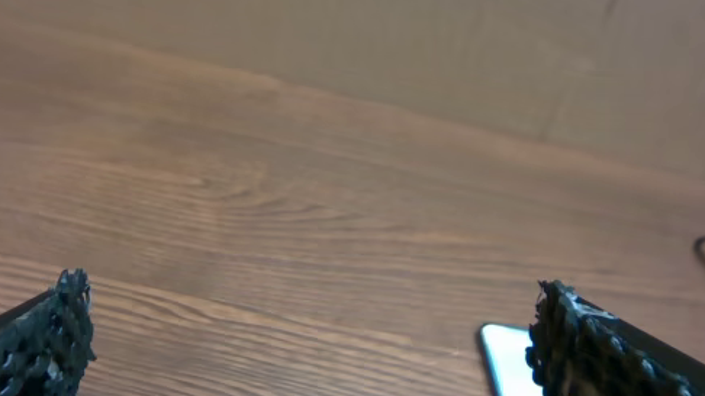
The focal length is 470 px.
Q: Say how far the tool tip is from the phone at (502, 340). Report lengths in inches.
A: I'd put it at 10.5in.
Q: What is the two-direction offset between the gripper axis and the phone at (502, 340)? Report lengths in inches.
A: Go 4.8in to the right and 7.2in down.
